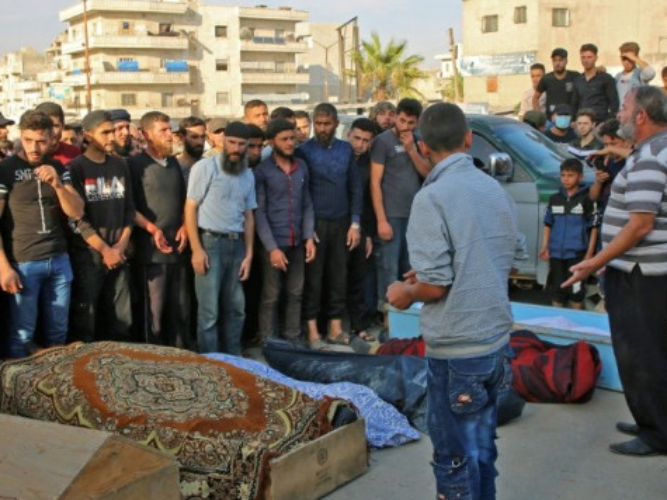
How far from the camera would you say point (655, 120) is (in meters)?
4.72

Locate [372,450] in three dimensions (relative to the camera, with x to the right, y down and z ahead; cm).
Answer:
(26, 131, 531)

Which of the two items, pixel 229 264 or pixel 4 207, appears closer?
pixel 4 207

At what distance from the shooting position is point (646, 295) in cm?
480

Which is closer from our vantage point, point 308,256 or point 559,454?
point 559,454

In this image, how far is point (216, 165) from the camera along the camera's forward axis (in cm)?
704

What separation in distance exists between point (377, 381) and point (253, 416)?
145cm

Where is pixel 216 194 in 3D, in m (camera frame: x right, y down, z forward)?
(-1.03, -0.49, 7.02)

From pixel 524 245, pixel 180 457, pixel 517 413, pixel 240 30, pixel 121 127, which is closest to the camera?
pixel 180 457

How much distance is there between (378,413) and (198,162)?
9.23 feet

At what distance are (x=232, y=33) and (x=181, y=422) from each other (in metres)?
76.0

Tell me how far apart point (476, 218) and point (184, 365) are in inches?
99.5

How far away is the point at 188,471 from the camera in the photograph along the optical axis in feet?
14.7

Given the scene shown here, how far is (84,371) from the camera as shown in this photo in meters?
4.94

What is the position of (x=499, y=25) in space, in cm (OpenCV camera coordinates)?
(1028, -1391, 4921)

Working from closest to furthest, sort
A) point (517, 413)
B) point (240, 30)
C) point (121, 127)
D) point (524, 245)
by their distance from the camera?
point (517, 413), point (121, 127), point (524, 245), point (240, 30)

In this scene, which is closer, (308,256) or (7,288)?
(7,288)

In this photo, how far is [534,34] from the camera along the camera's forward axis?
1845 inches

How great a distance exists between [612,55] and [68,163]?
154 feet

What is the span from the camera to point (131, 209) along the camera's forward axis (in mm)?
6764

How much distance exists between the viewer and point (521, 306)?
7843 millimetres

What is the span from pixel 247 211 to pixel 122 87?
67499 mm

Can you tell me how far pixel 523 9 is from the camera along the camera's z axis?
156ft
